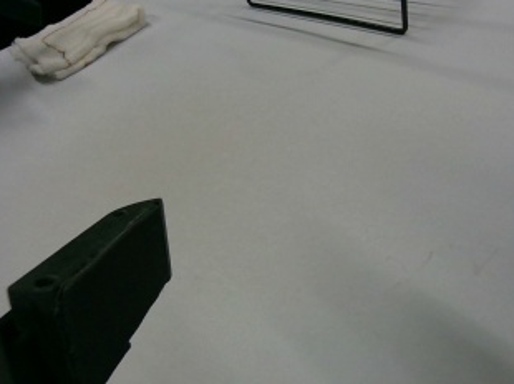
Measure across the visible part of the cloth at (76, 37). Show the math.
True span ≈ 13.2 cm
Edges: (26, 67), (132, 5)
Span in pixels = √((132 - 26)² + (67 - 5)²) = 123 px
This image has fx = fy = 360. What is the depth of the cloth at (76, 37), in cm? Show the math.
Depth = focal length × true span / span in pixels = 360 × 13.2 / 123 = 38.6 cm
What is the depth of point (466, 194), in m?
0.17
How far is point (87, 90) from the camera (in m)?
0.34
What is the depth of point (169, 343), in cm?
15.3
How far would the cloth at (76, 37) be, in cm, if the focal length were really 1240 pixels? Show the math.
Depth = focal length × true span / span in pixels = 1240 × 13.2 / 123 = 133.1 cm
